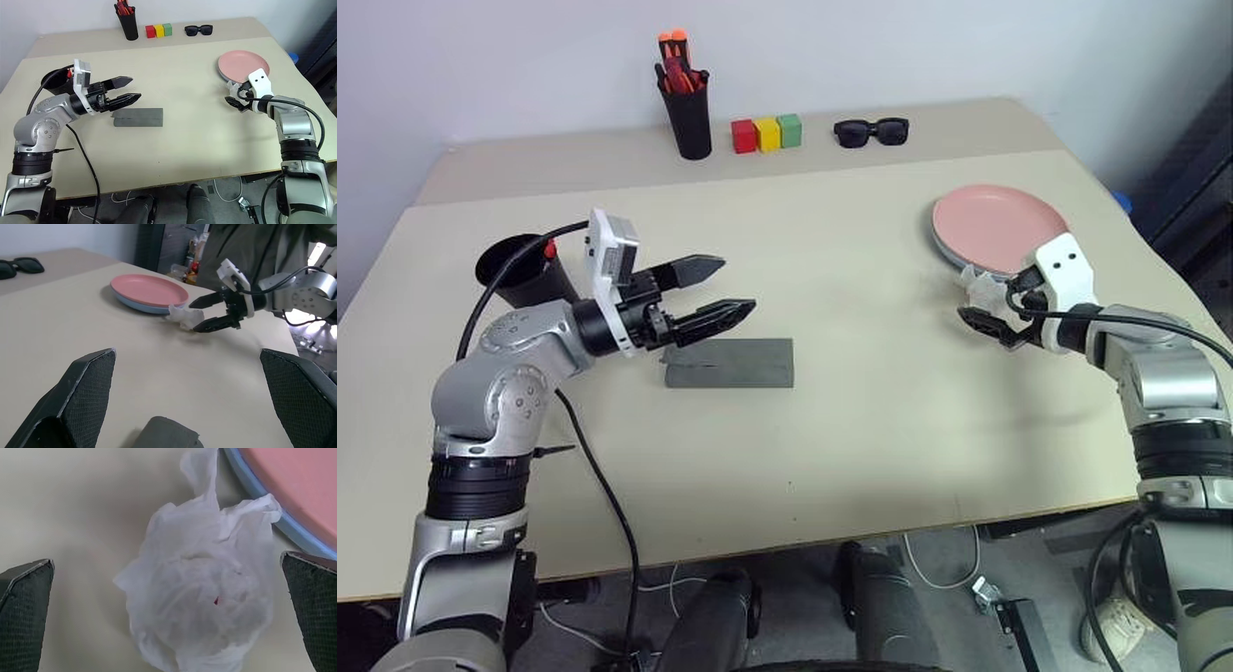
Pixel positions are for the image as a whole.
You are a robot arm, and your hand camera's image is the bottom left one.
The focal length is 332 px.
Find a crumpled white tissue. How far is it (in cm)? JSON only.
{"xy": [198, 599], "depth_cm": 9.6}
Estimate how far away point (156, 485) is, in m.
0.154
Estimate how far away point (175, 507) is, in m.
0.106
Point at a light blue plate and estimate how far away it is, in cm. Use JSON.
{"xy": [239, 458], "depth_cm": 14.1}
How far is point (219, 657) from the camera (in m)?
0.096
